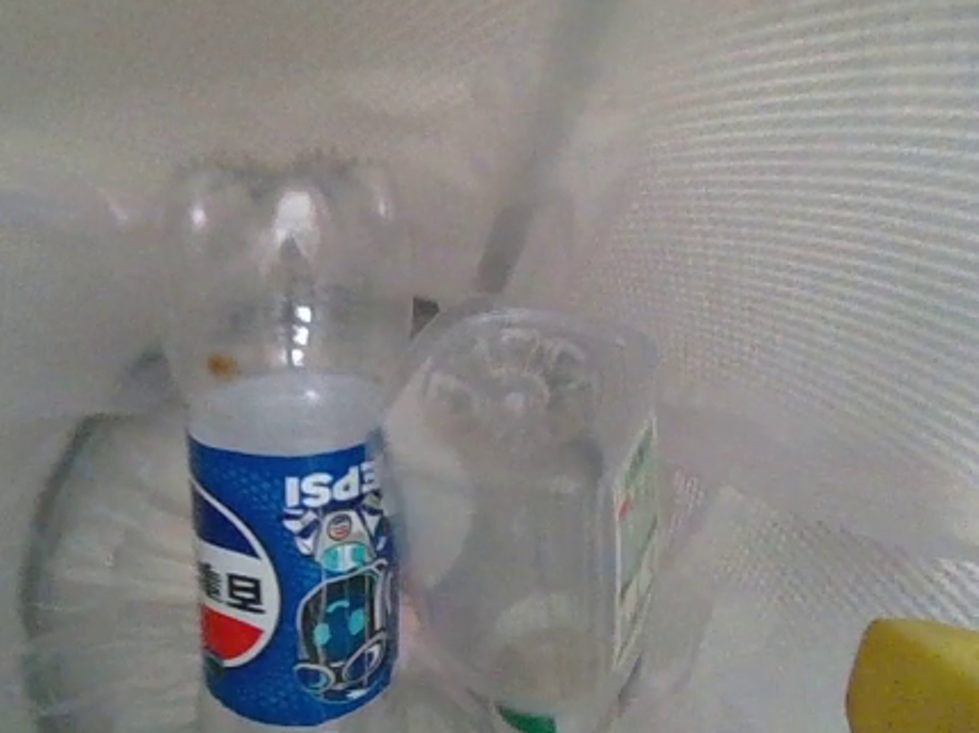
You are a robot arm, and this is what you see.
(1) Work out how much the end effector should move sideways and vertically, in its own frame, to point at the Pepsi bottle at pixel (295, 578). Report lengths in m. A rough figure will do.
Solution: left 0.02, down 0.08
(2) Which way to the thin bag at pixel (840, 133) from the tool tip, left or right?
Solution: right
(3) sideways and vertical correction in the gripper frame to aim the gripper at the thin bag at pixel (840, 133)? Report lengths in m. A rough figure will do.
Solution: right 0.07, up 0.04
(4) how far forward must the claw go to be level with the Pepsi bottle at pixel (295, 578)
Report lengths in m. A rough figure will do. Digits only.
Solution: 0.10
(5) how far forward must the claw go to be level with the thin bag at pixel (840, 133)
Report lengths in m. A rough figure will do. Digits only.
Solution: 0.07
